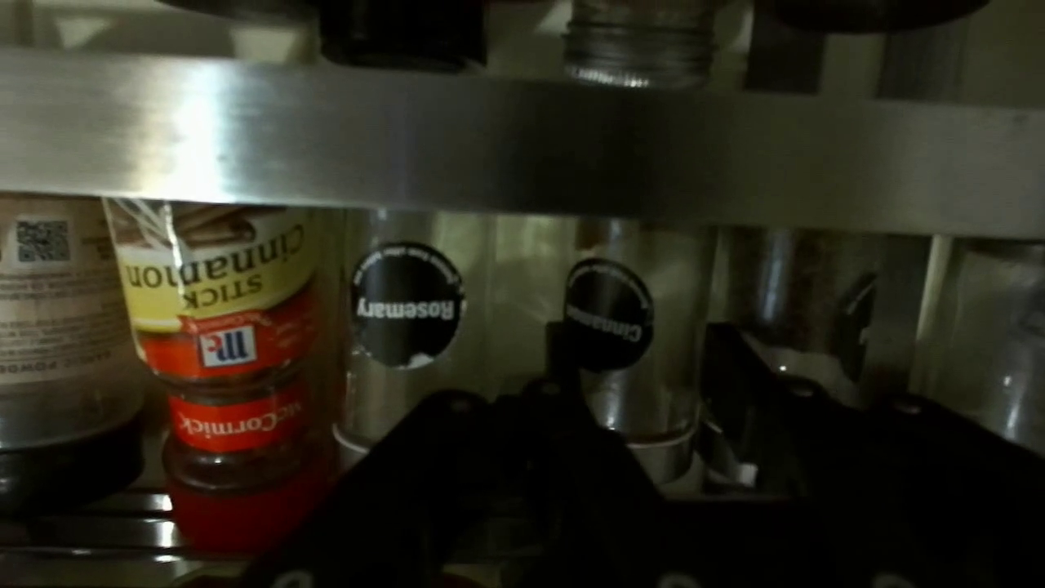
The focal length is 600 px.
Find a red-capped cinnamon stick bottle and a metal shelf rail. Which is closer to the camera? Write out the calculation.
Red-capped cinnamon stick bottle: at (220, 302), depth ≈ 13.6 cm
Metal shelf rail: at (489, 140), depth ≈ 10.9 cm
Depths: 10.9 < 13.6
Closer: metal shelf rail
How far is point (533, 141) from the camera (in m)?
0.11
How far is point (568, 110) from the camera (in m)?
0.11
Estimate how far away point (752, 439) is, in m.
0.13
